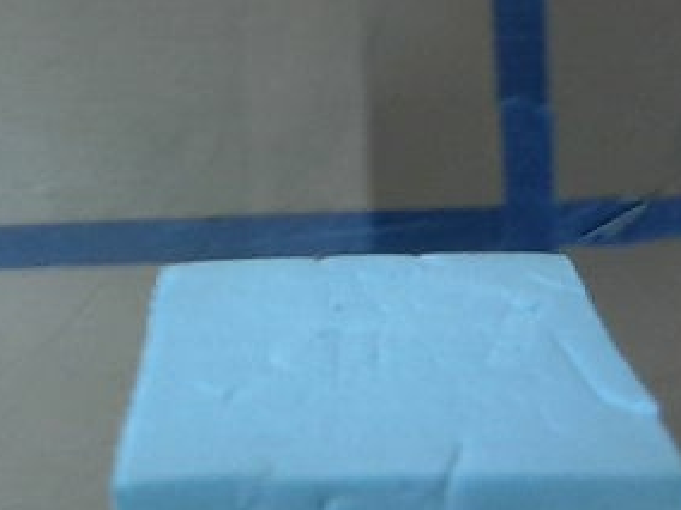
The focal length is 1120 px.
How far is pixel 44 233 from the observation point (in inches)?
9.15

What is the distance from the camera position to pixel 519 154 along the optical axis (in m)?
0.222

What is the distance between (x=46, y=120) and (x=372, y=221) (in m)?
0.070

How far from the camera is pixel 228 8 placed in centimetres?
21.3

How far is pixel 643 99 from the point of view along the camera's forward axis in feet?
0.713

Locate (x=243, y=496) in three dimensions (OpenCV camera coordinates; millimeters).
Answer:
(-10, 25, 116)

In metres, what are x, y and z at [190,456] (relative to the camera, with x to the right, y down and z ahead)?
(-0.016, 0.021, 0.119)

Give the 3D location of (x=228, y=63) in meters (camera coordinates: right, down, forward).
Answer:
(-0.022, -0.038, 0.217)

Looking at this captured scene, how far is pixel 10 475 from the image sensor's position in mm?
255

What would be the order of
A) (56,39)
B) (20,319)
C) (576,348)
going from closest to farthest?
(576,348) < (56,39) < (20,319)

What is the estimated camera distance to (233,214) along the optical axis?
22.9 cm

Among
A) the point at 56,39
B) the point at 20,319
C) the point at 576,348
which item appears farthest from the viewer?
the point at 20,319

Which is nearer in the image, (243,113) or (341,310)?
(341,310)

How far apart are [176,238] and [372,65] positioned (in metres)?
0.055

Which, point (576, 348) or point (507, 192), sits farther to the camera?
point (507, 192)

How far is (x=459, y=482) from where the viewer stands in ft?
0.382

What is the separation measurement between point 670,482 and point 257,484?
0.137 feet

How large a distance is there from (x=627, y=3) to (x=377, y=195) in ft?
0.200

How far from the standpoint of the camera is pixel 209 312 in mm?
146

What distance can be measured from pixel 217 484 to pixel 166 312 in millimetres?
36

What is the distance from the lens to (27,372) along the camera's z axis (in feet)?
0.803

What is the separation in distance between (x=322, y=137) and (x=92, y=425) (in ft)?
0.276

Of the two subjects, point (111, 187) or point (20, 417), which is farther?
point (20, 417)
